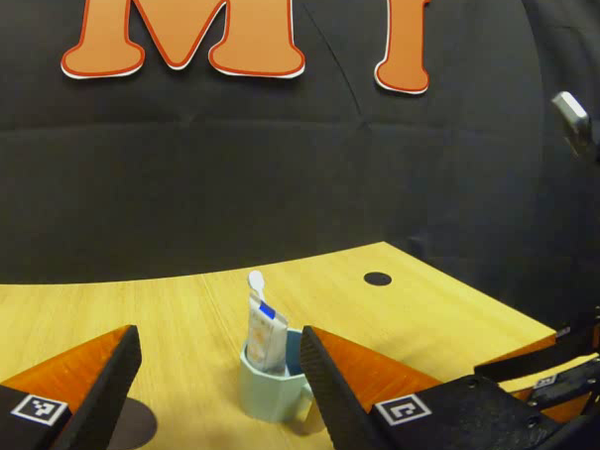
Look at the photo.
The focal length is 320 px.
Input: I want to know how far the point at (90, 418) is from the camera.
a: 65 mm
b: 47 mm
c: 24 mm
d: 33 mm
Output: a
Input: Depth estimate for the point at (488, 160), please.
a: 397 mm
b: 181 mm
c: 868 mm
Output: c
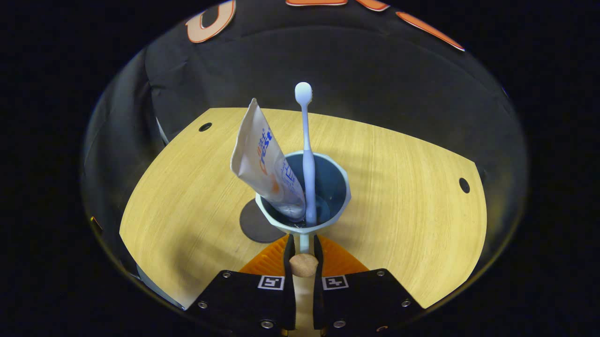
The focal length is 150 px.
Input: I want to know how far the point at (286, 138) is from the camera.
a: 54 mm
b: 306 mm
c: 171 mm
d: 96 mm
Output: b
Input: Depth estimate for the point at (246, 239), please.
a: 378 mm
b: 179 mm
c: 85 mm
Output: b
